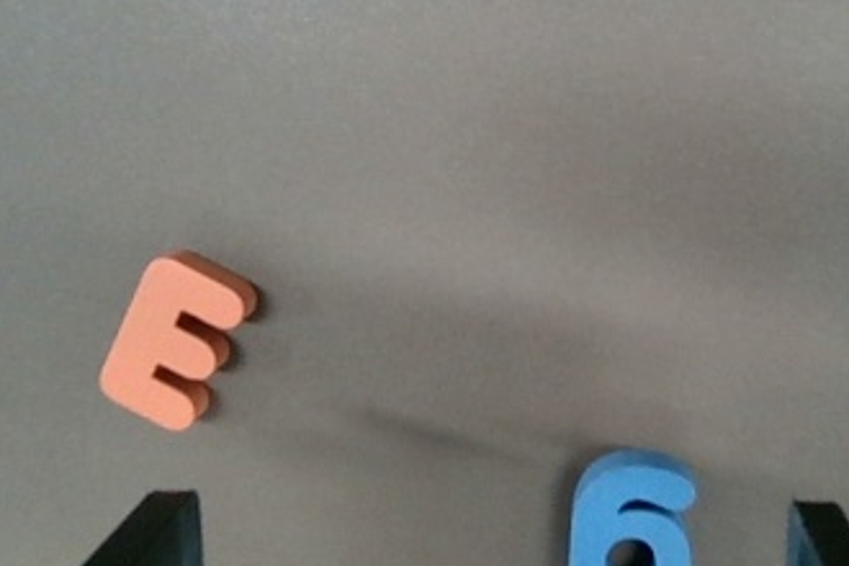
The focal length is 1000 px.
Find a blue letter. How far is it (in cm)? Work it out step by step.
Position in the image: (629, 544)
Edge pixels: (572, 532), (688, 539)
Span in the image = sqrt((688 - 572)**2 + (539 - 532)**2) = 116 px
Actual span ~ 2.3 cm
Distance from the camera = focal length * actual span / span in the image = 1000 * 2.3 / 116 = 19.8 cm
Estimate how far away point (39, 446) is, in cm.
20.3
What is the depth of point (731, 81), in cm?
18.8
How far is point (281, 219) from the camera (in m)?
0.194
